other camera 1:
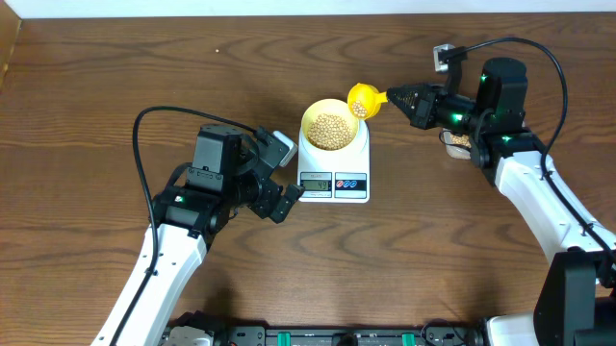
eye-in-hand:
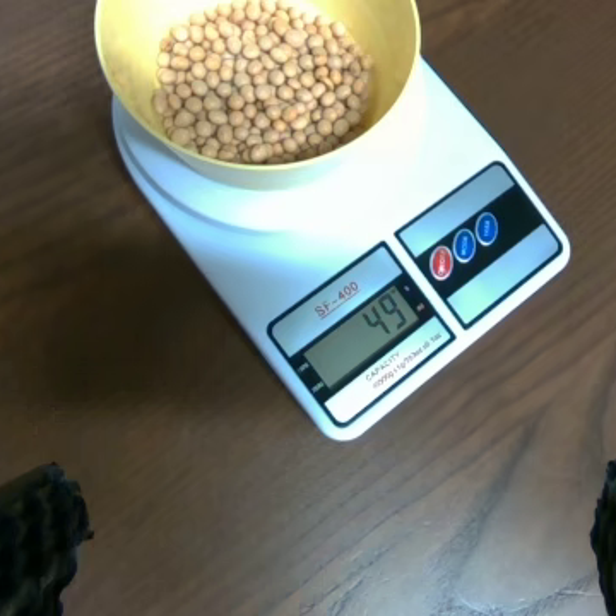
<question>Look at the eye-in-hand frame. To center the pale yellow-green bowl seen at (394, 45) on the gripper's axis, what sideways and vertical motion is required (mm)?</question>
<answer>right by 19 / up by 70</answer>
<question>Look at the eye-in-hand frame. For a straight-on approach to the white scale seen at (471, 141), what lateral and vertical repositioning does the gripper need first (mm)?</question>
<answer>right by 61 / up by 27</answer>
